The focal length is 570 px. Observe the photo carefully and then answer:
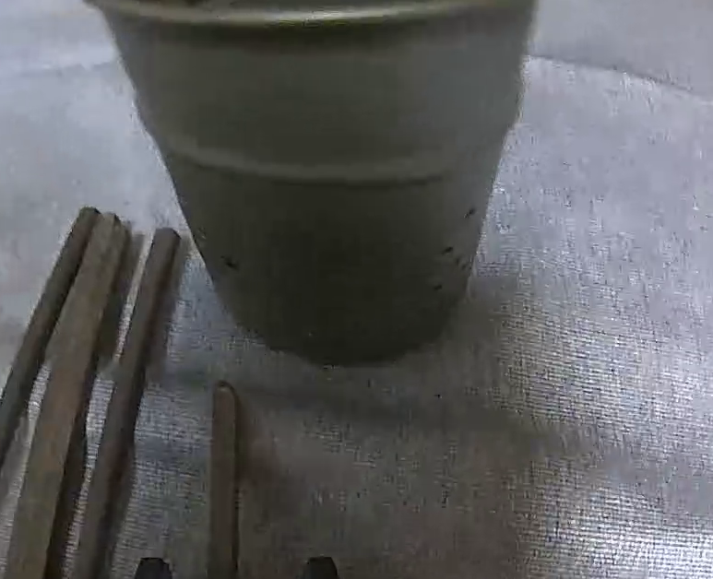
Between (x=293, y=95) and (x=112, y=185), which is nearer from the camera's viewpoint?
(x=293, y=95)

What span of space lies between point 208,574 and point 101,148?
0.153 metres

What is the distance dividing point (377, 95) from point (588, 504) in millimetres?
109

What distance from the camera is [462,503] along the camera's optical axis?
0.127 m

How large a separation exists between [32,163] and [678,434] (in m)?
0.234

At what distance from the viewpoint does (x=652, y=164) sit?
19.4 cm

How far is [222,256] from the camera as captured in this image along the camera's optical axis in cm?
12.1

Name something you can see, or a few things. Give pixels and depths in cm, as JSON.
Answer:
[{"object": "holder", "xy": [327, 145], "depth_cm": 8.1}, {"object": "stick", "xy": [223, 514], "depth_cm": 12.0}]

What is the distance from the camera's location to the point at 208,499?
0.124 m

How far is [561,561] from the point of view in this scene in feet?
0.394

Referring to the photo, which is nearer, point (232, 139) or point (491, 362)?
point (232, 139)

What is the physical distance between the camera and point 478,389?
0.143m

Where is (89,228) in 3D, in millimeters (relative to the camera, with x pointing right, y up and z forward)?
(-82, 22, 164)

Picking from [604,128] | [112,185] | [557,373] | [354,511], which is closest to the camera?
[354,511]

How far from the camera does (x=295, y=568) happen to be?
0.385ft

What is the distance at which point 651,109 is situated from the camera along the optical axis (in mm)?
213

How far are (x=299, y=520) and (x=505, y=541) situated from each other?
0.165 feet

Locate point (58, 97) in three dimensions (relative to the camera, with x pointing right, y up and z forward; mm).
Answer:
(-120, 90, 211)
